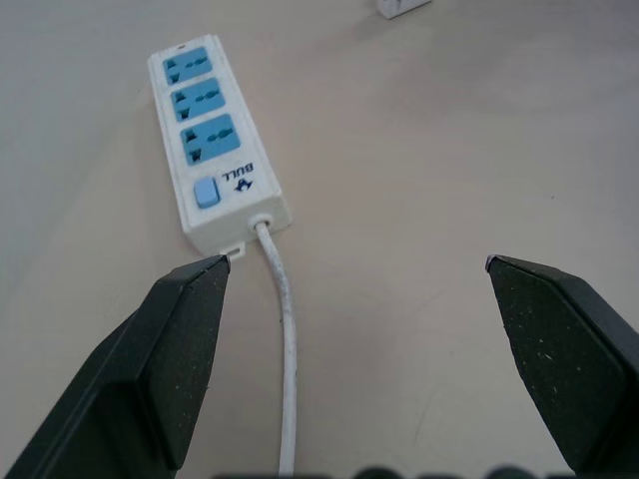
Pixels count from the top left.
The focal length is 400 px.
the point at column 549, row 400 camera depth: 3.0 inches
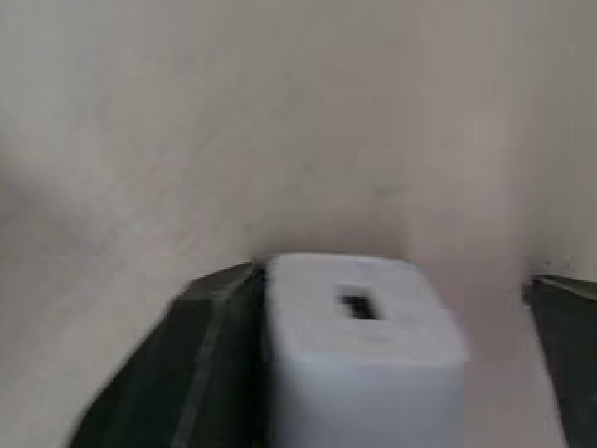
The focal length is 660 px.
the point at column 390, row 389 camera depth: 3.0 inches
